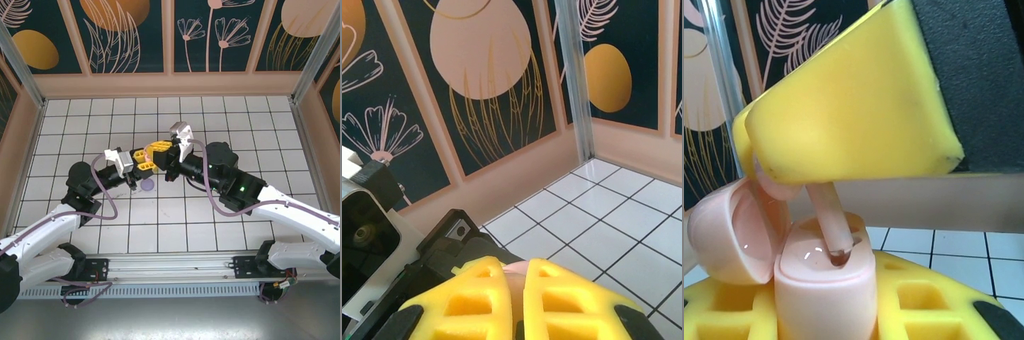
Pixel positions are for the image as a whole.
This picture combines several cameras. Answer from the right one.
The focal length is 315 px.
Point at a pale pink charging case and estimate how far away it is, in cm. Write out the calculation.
Pixel: (823, 276)
Edge pixels: (689, 234), (875, 296)
Span in the image = √((875 − 689)² + (296 − 234)²) = 196 px
Real span ≈ 3.8 cm
Depth = focal length × real span / span in the image = 315 × 3.8 / 196 = 6.1 cm
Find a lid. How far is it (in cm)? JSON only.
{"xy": [729, 233], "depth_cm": 6.0}
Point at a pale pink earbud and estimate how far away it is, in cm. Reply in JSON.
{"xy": [832, 225], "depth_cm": 6.7}
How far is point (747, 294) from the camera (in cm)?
6.8
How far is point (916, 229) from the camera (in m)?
0.707
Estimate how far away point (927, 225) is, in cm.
77.0
